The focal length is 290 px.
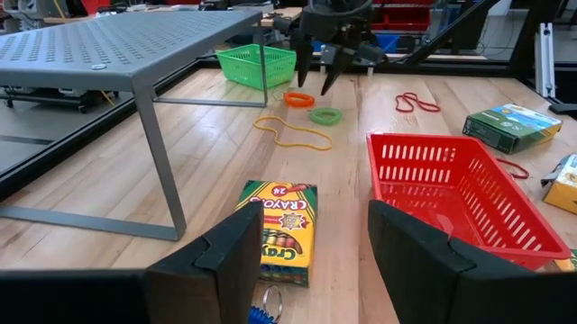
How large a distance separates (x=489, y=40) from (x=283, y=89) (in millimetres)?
3970

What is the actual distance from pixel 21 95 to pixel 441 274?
3825 mm

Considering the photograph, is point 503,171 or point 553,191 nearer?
point 503,171

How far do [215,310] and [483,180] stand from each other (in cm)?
28.8

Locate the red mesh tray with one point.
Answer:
(460,194)

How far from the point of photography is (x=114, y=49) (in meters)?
0.240

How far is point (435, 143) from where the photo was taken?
0.304m

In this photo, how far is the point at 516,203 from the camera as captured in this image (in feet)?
0.737

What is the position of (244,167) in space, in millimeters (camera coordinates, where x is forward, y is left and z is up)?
(367, 58, -4)

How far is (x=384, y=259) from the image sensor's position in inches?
3.60

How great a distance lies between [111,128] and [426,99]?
0.549m

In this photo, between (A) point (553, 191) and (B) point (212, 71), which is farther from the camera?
(B) point (212, 71)

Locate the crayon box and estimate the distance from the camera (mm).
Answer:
(284, 229), 244 mm

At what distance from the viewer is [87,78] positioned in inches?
7.55

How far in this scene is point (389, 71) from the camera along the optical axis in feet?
2.191

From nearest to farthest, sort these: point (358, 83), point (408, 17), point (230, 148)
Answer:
point (230, 148) < point (358, 83) < point (408, 17)

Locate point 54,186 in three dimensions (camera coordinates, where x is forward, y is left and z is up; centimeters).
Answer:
(34.6, 28.3, -2.7)

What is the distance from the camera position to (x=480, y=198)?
0.269 m

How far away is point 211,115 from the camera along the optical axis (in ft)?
1.641
